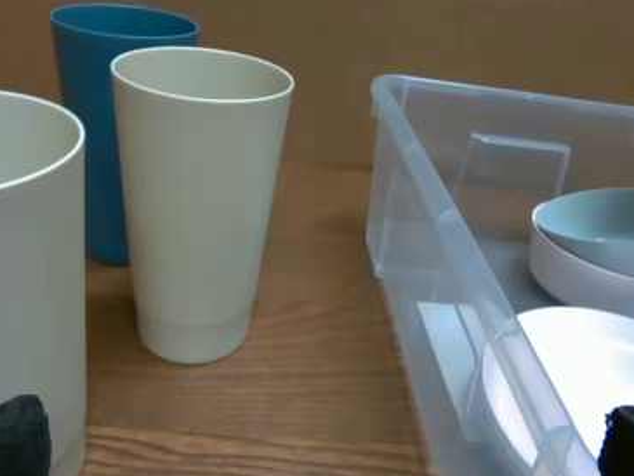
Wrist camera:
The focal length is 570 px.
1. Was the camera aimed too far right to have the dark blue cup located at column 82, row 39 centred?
yes
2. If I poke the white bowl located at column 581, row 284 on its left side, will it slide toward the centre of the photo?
no
